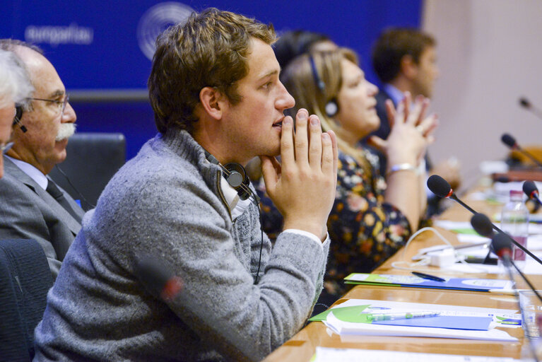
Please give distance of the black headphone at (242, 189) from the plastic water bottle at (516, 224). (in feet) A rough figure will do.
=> 3
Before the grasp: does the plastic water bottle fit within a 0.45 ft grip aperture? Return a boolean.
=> True
